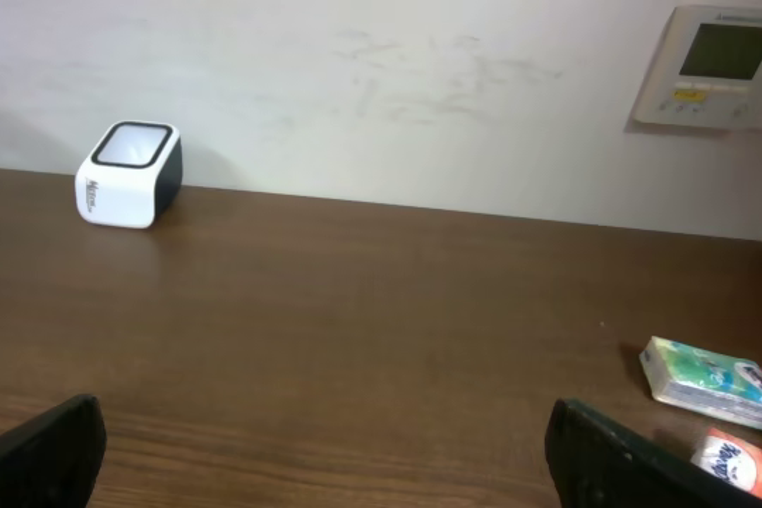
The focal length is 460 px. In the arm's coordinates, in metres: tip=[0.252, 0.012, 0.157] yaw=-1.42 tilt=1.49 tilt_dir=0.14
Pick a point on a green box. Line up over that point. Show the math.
Green box: at (709, 381)
Where the gripper would land: below the image
Error right in the image ≈ 0.283 m
Error up in the image ≈ 0.172 m
Image right, in the arm's axes = (cos(yaw), sin(yaw)) = (cos(-1.42), sin(-1.42)) = (0.150, -0.989)
Image up, in the arm's axes = (-sin(yaw), cos(yaw)) = (0.989, 0.150)
Move = error right * image right + error up * image up = 0.283 * (0.150, -0.989) + 0.172 * (0.989, 0.150) = (0.213, -0.254) m
New position = tip + move = (0.252, 0.012) + (0.213, -0.254) = (0.465, -0.242) m
Length of the move = sqrt(0.213^2 + (-0.254)^2) = 0.331 m
Lined up before the move (within 0.02 m)? 0.331 >= 0.02, so no
